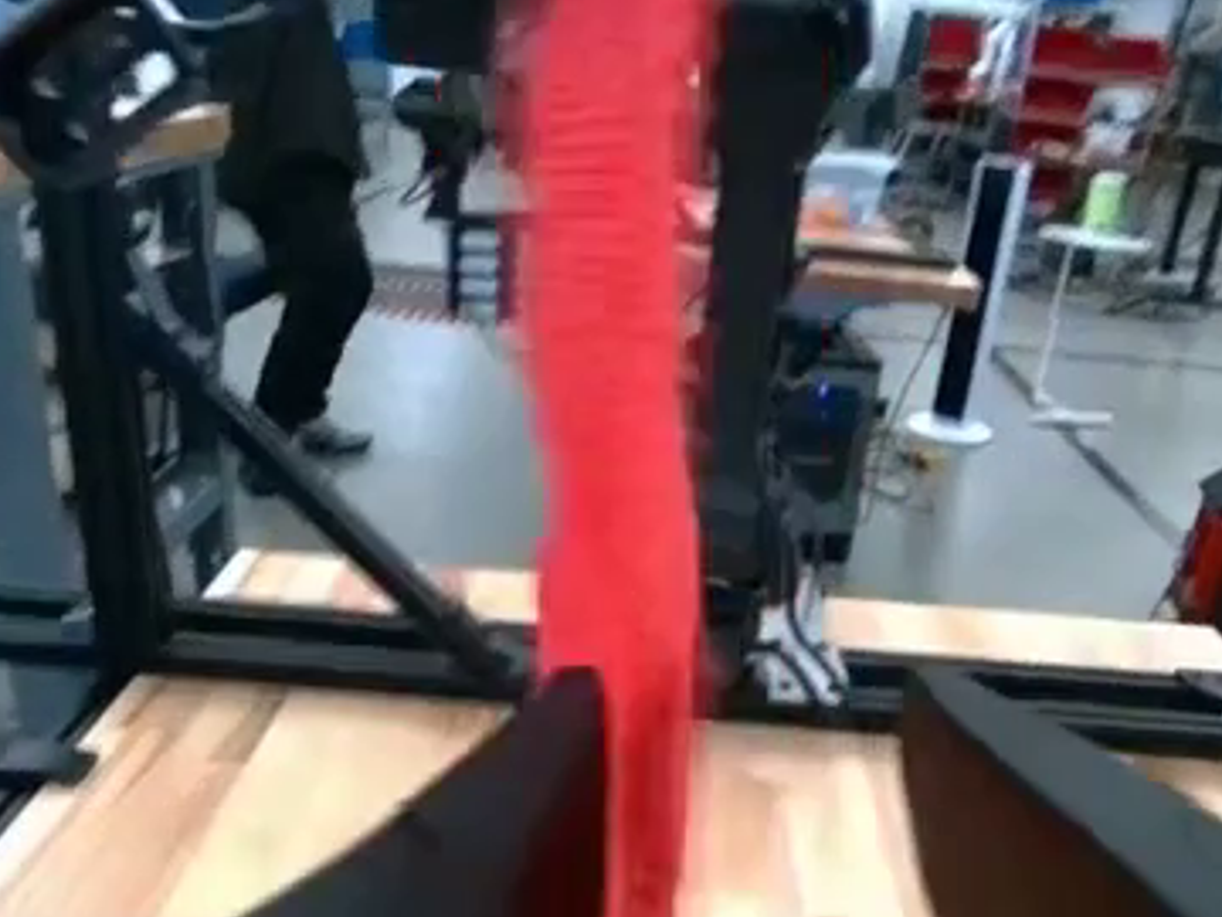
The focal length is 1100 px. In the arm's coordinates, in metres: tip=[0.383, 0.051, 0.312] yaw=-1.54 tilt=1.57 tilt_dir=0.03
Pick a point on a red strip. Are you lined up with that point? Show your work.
Red strip: pixel (612, 551)
Going straight down, the gripper lands: below the picture
Offset right in the picture ~ -0.016 m
Offset up in the picture ~ 0.007 m
Picture right, in the arm's axes = (cos(yaw), sin(yaw)) = (cos(-1.54), sin(-1.54)) = (0.031, -1.000)
Picture up, in the arm's axes = (-sin(yaw), cos(yaw)) = (1.000, 0.031)
Move = offset right * picture right + offset up * picture up = -0.016 * (0.031, -1.000) + 0.007 * (1.000, 0.031) = (0.007, 0.016) m
Goal = tip + move = (0.383, 0.051) + (0.007, 0.016) = (0.390, 0.067) m
Distance to move = sqrt(0.007**2 + 0.016**2) = 0.017 m
Lined up (within 0.02 m)? 0.017 < 0.02, so yes
